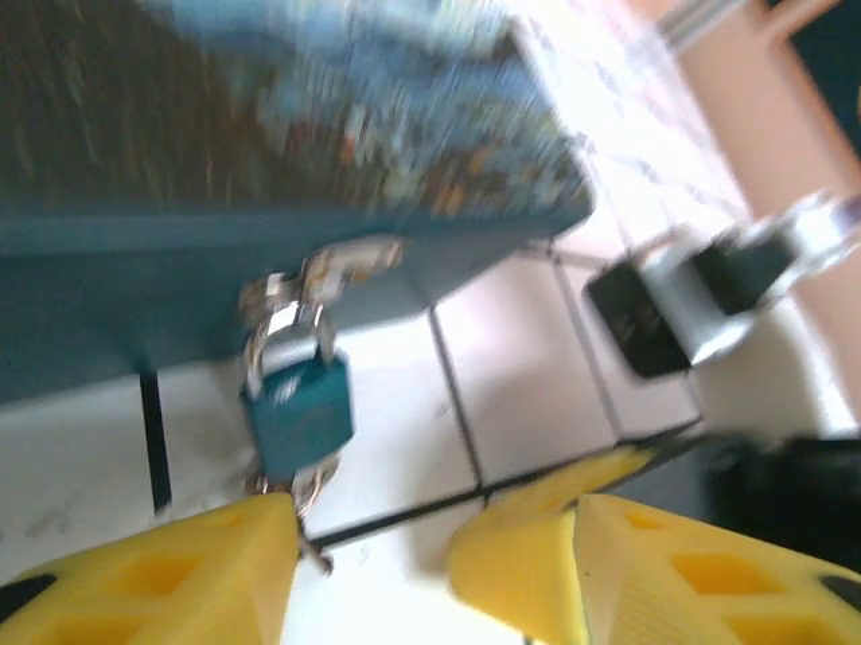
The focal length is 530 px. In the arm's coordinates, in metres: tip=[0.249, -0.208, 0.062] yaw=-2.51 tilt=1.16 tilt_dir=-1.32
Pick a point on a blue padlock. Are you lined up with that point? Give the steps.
Blue padlock: at (299, 411)
Spot straight below the gripper: (287, 555)
Error right in the image: about -0.014 m, after correcting for the viewing angle (in raw pixels, the point is right of the landing spot)
Error up in the image: about 0.025 m
Image right, in the arm's axes = (cos(yaw), sin(yaw)) = (cos(-2.51), sin(-2.51)) = (-0.807, -0.590)
Image up, in the arm's axes = (-sin(yaw), cos(yaw)) = (0.590, -0.807)
Move = error right * image right + error up * image up = -0.014 * (-0.807, -0.590) + 0.025 * (0.590, -0.807) = (0.026, -0.012) m
Target = tip + move = (0.249, -0.208) + (0.026, -0.012) = (0.275, -0.220) m
Distance to move = sqrt(0.026^2 + (-0.012)^2) = 0.029 m
Lined up (within 0.02 m)? 0.029 >= 0.02, so no
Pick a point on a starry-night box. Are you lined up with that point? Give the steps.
Starry-night box: at (269, 135)
Spot straight below the gripper: (287, 555)
Error right in the image: about -0.047 m
Error up in the image: about 0.047 m
Image right, in the arm's axes = (cos(yaw), sin(yaw)) = (cos(-2.51), sin(-2.51)) = (-0.807, -0.590)
Image up, in the arm's axes = (-sin(yaw), cos(yaw)) = (0.590, -0.807)
Move = error right * image right + error up * image up = -0.047 * (-0.807, -0.590) + 0.047 * (0.590, -0.807) = (0.066, -0.010) m
Target = tip + move = (0.249, -0.208) + (0.066, -0.010) = (0.315, -0.218) m
Distance to move = sqrt(0.066^2 + (-0.010)^2) = 0.067 m
Lined up (within 0.02 m)? 0.067 >= 0.02, so no
